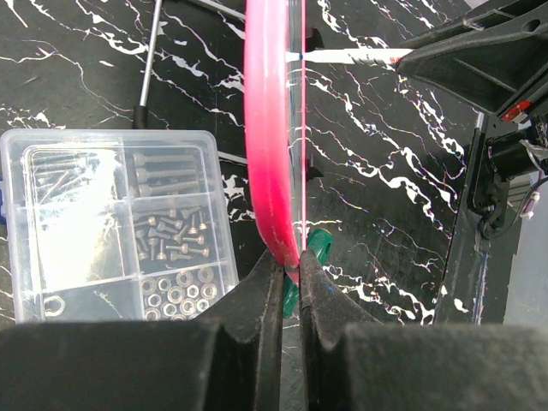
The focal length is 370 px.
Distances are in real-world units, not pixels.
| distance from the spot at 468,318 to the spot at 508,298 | 8.9 centimeters |
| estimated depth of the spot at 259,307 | 8.3 centimeters |
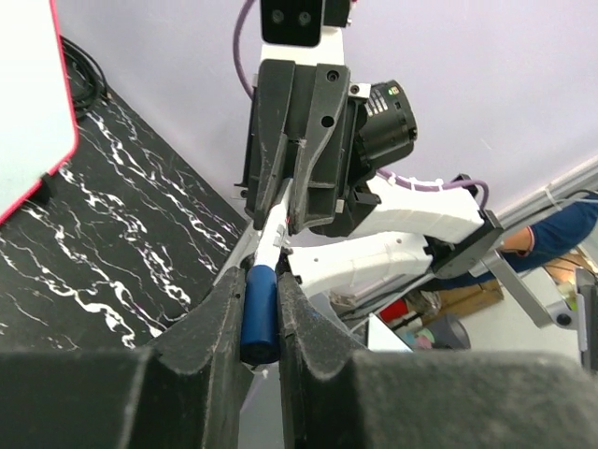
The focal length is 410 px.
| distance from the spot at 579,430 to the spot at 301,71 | 26.1 centimeters |
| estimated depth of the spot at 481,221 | 51.3 centimeters |
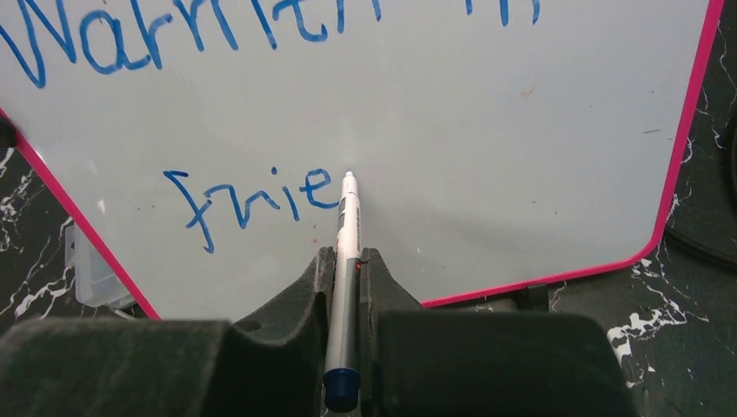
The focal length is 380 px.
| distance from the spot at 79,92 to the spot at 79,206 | 6.6 centimeters |
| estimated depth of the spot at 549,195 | 22.4 centimeters |
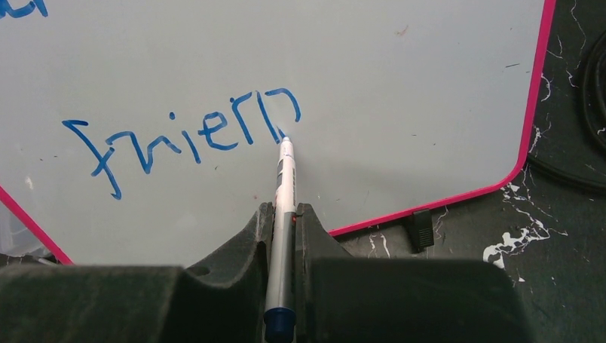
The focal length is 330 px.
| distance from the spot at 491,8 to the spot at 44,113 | 25.3 centimeters |
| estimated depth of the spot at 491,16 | 18.3 centimeters |
